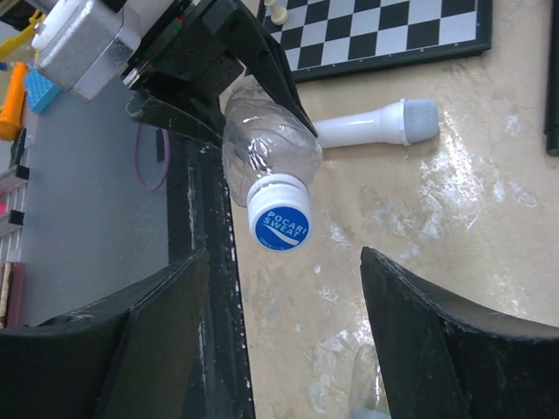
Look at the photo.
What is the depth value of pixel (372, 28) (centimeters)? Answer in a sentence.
The depth is 42.5 cm.
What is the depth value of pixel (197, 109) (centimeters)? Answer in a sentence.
The depth is 24.7 cm.
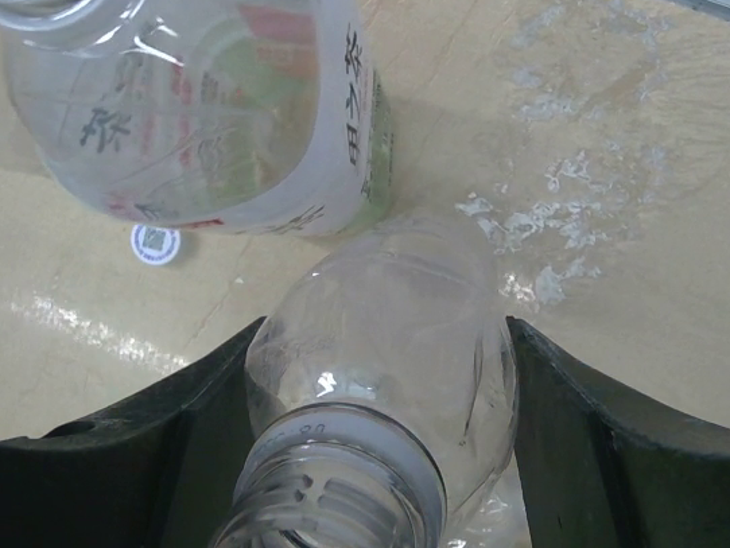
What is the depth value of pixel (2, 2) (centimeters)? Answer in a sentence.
The depth is 8.3 cm.
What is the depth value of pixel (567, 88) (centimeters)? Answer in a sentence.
The depth is 27.5 cm.
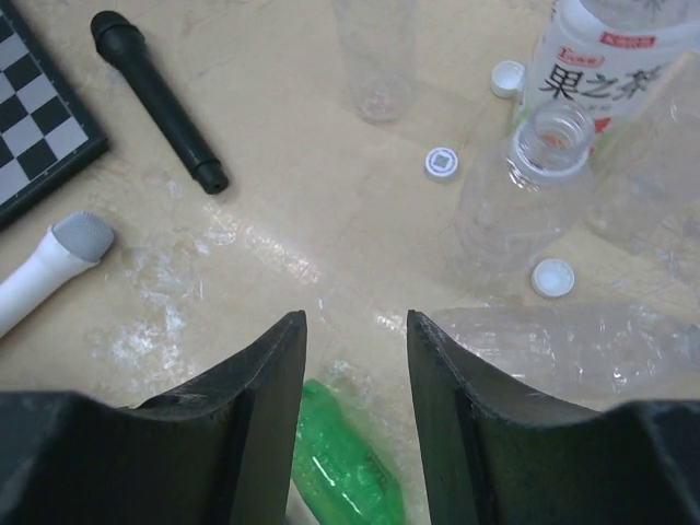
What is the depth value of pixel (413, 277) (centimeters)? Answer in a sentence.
The depth is 37.5 cm.
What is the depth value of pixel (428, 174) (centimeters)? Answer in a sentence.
The depth is 39.1 cm.
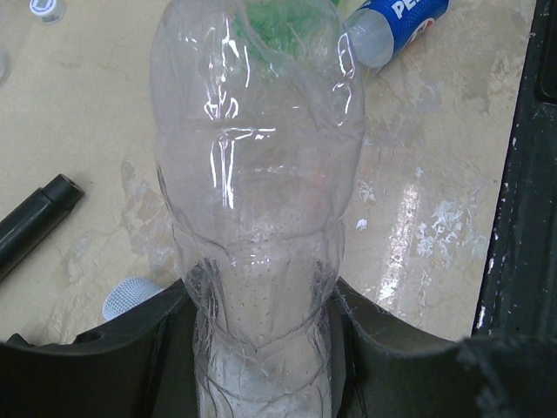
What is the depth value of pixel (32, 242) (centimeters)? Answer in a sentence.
The depth is 29.3 cm.
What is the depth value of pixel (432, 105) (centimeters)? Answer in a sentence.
The depth is 31.6 cm.
